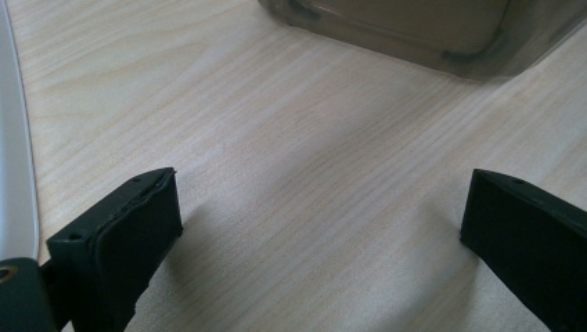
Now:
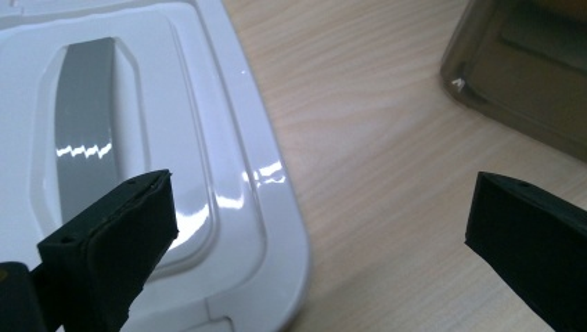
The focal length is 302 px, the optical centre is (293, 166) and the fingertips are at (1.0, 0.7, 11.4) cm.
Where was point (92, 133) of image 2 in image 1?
out of view
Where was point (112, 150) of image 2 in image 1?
out of view
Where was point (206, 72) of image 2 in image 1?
out of view
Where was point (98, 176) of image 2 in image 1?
out of view
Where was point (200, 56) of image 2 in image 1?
out of view
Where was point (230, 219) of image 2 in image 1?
out of view
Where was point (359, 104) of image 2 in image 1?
[151, 45]
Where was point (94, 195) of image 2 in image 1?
out of view
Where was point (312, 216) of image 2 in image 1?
[54, 200]
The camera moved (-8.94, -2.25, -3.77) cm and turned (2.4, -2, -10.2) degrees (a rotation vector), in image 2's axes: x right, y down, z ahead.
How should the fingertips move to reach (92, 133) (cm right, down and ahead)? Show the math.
In image 1: out of view, so can't triangulate
Depth ≈ 14.1 cm
Right of the camera = (x - centre x) × depth / focal length = (92 - 293) × 14.1 / 302 = -9.4 cm
Down from the camera = (y - centre y) × depth / focal length = (133 - 166) × 14.1 / 302 = -1.5 cm
Offset = (right, down, depth) - fingertips = (-9.4, -1.5, 14.1) - (1.0, 0.7, 11.4) = (-10.4, -2.2, 2.7) cm
If I closed now, would that point be between the fingertips? no
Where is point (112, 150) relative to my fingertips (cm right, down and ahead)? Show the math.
In image 1: out of view, so can't triangulate
Depth ≈ 14.0 cm
Right of the camera = (x - centre x) × depth / focal length = (112 - 293) × 14.0 / 302 = -8.4 cm
Down from the camera = (y - centre y) × depth / focal length = (150 - 166) × 14.0 / 302 = -0.7 cm
Offset = (right, down, depth) - fingertips = (-8.4, -0.7, 14.0) - (1.0, 0.7, 11.4) = (-9.4, -1.4, 2.6) cm
If I closed now, would that point be between the fingertips? no
